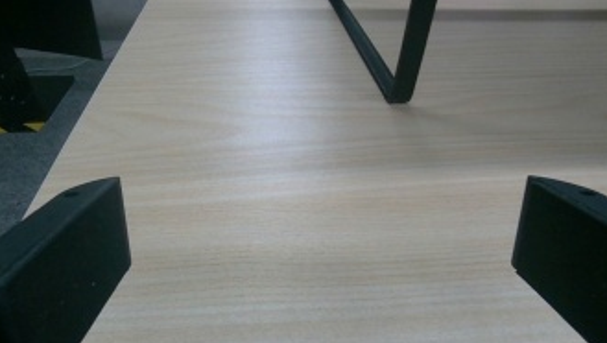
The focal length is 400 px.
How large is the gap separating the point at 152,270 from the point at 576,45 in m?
0.41

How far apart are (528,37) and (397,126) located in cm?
22.3

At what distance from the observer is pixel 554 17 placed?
0.43m

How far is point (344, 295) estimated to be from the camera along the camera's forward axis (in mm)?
162

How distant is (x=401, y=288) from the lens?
16.6 centimetres

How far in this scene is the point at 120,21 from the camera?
1923mm

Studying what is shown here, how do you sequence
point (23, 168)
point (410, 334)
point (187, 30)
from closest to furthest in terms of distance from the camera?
1. point (410, 334)
2. point (187, 30)
3. point (23, 168)

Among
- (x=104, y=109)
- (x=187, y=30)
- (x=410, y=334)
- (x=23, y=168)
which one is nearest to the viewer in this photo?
(x=410, y=334)

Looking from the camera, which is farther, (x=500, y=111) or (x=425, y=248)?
(x=500, y=111)

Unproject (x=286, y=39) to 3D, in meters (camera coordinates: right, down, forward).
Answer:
(-0.015, -0.117, 0.351)

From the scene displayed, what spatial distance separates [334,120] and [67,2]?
1.19m

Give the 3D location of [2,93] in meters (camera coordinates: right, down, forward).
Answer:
(-0.949, -0.248, 1.207)

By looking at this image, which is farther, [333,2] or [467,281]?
[333,2]

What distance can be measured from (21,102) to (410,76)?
1.42 metres

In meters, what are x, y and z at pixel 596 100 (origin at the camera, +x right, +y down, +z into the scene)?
(0.212, -0.052, 0.297)

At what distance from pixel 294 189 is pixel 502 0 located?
0.41 m

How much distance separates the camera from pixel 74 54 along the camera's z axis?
3.979 ft

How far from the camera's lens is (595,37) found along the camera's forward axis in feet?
1.29

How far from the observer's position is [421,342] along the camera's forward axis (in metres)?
0.15

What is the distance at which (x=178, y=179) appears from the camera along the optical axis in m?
0.21

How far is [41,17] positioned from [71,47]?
0.364 ft

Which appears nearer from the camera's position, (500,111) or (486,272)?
(486,272)

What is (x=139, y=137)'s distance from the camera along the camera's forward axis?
0.766 ft
